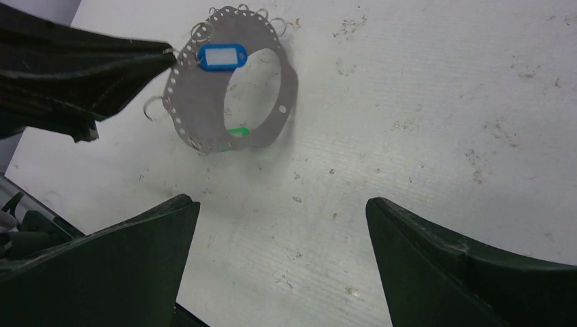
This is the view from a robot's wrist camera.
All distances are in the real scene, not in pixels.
The Euclidean distance from the spot at pixel (x=239, y=92) to the spot at pixel (x=396, y=173) measures 21 centimeters.
In camera coordinates, the spot at pixel (x=239, y=92) has a depth of 36 centimeters.
The spot at pixel (x=396, y=173) sits 26 centimeters from the camera.
The spot at pixel (x=497, y=216) and the spot at pixel (x=120, y=93) are 32 centimeters apart.
From the look of it, the spot at pixel (x=352, y=110) is 29 centimeters from the camera.
